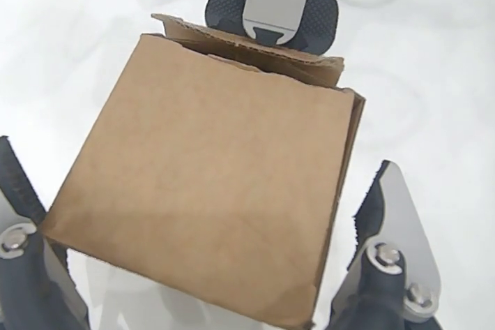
The carton has a width of 8.2 cm.
The distance from the camera to the carton comes out to 11.5 cm.
